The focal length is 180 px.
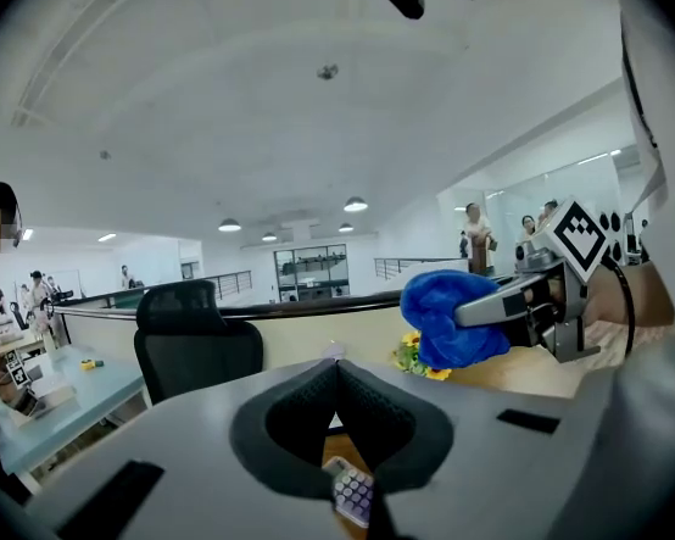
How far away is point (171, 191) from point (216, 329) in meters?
4.319

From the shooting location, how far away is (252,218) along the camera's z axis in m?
5.225

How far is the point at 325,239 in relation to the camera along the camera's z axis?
19.981 ft

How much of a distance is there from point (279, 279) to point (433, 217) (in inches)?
197.80

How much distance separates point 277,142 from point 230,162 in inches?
41.58

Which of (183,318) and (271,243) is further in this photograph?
(271,243)

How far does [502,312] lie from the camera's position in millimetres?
142

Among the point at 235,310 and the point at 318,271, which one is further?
the point at 318,271

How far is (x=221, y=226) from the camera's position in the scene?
364.6cm

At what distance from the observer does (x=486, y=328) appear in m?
0.156

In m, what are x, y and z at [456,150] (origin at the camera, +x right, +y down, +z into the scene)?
(1.716, -1.717, 2.119)

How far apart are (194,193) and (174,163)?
1.078m

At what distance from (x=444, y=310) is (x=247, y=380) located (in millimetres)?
185

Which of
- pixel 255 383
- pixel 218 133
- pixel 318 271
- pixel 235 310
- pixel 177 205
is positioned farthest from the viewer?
pixel 318 271

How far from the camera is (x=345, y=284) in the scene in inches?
235.15

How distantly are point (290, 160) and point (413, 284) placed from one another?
392.3 cm

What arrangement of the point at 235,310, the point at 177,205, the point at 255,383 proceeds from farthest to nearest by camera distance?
1. the point at 177,205
2. the point at 235,310
3. the point at 255,383

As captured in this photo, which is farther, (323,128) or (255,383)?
(323,128)

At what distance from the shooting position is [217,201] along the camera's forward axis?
4.100 metres

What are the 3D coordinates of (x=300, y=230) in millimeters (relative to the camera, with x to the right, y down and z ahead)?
(-1219, -1288, 5904)

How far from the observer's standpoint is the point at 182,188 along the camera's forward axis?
3070mm

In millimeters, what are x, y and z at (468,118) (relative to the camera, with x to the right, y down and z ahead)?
(1668, -1912, 1651)

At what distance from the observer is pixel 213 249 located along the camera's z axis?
5085 mm
